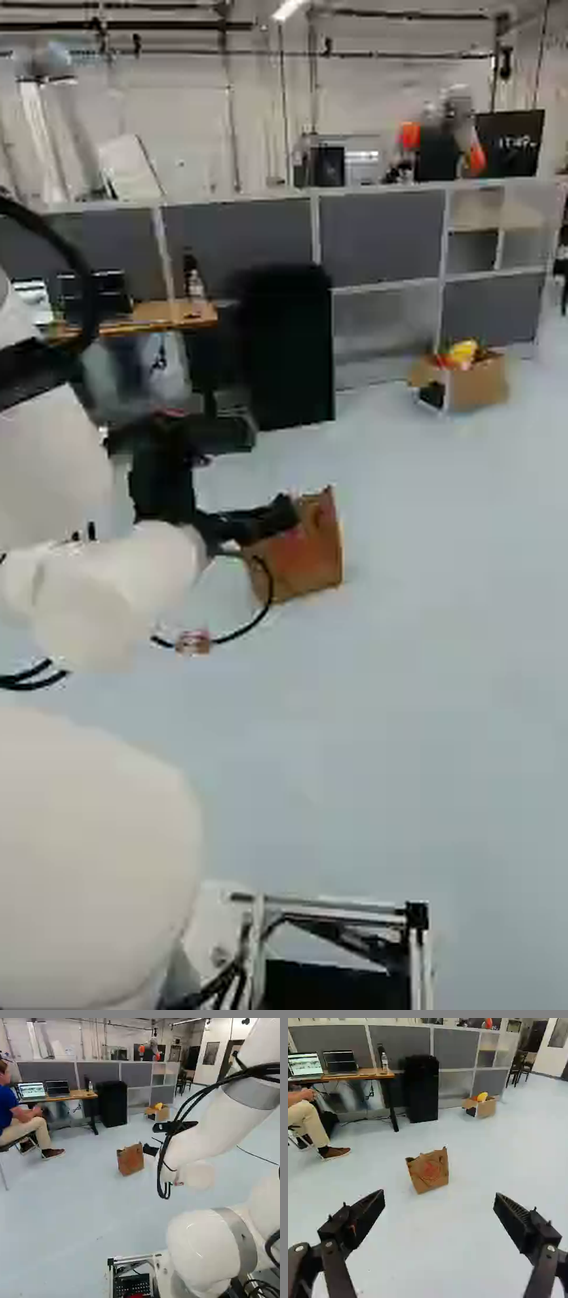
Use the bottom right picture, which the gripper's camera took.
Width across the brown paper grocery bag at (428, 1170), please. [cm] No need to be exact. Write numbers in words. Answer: thirty-one centimetres
